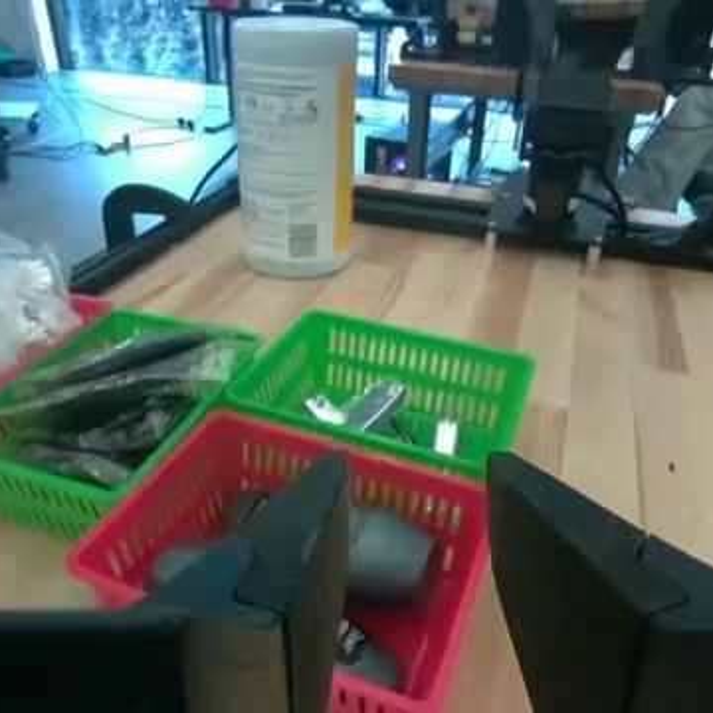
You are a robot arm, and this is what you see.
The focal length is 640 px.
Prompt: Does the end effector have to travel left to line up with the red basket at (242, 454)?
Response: Yes

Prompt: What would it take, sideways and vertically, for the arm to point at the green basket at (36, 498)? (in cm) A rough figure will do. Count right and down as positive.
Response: (-17, 11)

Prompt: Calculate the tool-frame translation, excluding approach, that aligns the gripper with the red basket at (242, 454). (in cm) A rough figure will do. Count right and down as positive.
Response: (-8, 10)

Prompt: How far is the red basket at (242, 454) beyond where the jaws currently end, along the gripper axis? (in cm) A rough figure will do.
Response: 20

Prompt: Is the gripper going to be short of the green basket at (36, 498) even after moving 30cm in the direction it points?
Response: No

